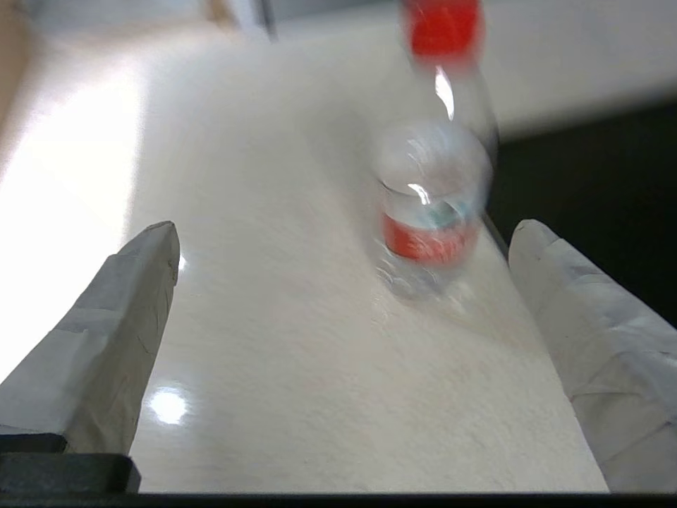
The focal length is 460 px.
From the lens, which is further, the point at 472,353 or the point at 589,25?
the point at 589,25

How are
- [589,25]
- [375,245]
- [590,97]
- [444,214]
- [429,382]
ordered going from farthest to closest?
[589,25] → [590,97] → [375,245] → [429,382] → [444,214]

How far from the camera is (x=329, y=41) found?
0.65 m

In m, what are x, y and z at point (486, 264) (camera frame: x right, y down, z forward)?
(0.126, 0.009, 0.406)

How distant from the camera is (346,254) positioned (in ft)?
1.40

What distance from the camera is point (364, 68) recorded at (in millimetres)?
618

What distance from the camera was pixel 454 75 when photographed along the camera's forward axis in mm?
241

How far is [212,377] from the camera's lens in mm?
361

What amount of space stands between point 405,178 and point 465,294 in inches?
5.62

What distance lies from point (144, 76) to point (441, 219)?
21.92 inches

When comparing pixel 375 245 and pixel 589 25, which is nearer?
pixel 375 245

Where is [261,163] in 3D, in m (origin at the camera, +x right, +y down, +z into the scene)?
(-0.089, -0.103, 0.519)

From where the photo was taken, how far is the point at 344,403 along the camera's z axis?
34.1cm

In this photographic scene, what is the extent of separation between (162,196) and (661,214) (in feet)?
1.58

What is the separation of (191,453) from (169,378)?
0.216 ft

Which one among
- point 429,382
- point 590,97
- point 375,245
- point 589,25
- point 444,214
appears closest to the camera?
point 444,214

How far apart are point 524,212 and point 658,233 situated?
10.6 centimetres

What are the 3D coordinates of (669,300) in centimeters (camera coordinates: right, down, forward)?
(25.1, 3.6, 36.8)

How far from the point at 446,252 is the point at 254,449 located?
7.70 inches

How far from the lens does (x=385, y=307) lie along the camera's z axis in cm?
38.9

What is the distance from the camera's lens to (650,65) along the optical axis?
0.55m

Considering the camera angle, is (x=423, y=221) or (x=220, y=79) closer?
(x=423, y=221)

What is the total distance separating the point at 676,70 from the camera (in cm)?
54.5
